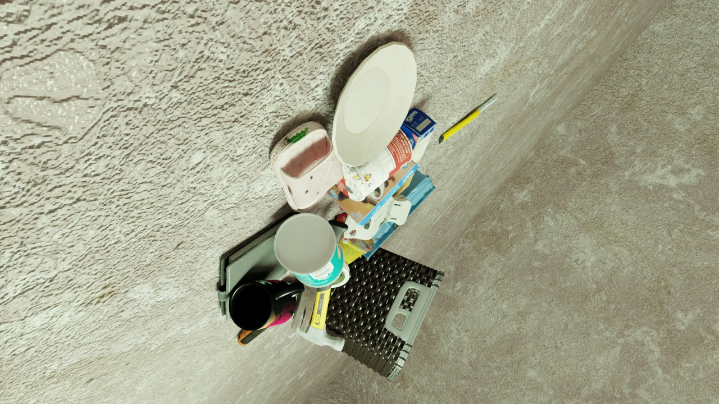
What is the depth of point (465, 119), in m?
1.254
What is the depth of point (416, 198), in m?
1.156
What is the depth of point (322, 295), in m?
1.040
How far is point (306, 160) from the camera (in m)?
0.736
